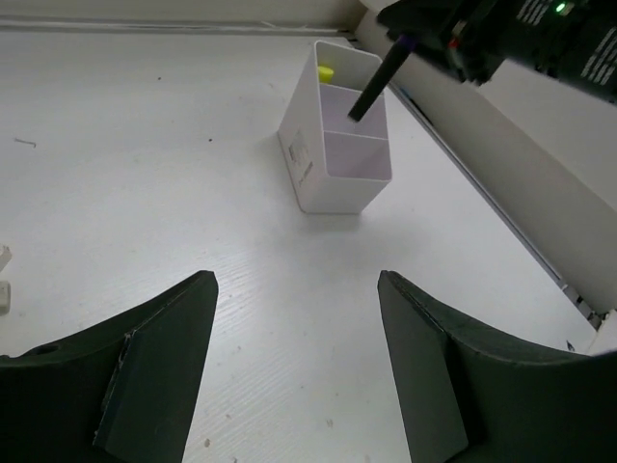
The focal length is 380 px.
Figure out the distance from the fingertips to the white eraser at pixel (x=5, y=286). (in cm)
About 26.1 cm.

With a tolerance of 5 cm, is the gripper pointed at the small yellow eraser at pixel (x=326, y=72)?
No.

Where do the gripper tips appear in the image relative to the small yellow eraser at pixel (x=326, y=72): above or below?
Below.

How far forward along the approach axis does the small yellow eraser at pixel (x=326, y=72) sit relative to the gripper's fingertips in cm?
About 34.7 cm.

